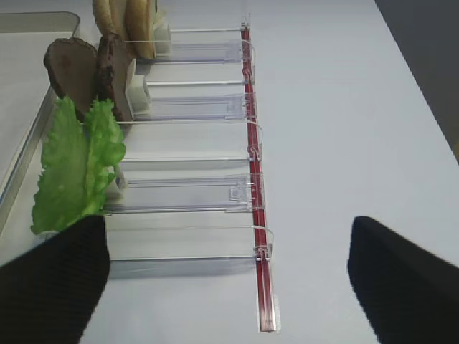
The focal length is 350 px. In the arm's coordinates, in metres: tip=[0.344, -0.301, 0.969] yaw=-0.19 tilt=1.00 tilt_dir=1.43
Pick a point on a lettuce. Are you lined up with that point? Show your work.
Lettuce: at (75, 168)
Going straight down, the gripper lands at: (244, 328)
Offset right in the picture ≈ -0.103 m
Offset up in the picture ≈ 0.075 m
Picture right, in the arm's axes = (cos(yaw), sin(yaw)) = (cos(-0.19), sin(-0.19)) = (0.982, -0.189)
Picture up, in the arm's axes = (-sin(yaw), cos(yaw)) = (0.189, 0.982)
Move = offset right · picture right + offset up · picture up = -0.103 · (0.982, -0.189) + 0.075 · (0.189, 0.982) = (-0.087, 0.093) m
New position = tip + move = (0.344, -0.301) + (-0.087, 0.093) = (0.257, -0.208) m
Length of the move = √((-0.087)² + 0.093²) = 0.127 m
Lined up (within 0.02 m)? 0.127 ≥ 0.02, so no
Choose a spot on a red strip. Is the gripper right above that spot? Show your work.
Red strip: at (251, 143)
Going straight down, the gripper lands at: (244, 328)
Offset right in the picture ≈ 0.010 m
Offset up in the picture ≈ 0.179 m
Picture right, in the arm's axes = (cos(yaw), sin(yaw)) = (cos(-0.19), sin(-0.19)) = (0.982, -0.189)
Picture up, in the arm's axes = (-sin(yaw), cos(yaw)) = (0.189, 0.982)
Move = offset right · picture right + offset up · picture up = 0.010 · (0.982, -0.189) + 0.179 · (0.189, 0.982) = (0.044, 0.174) m
New position = tip + move = (0.344, -0.301) + (0.044, 0.174) = (0.388, -0.127) m
Length of the move = √(0.044² + 0.174²) = 0.179 m
Lined up (within 0.02 m)? 0.179 ≥ 0.02, so no
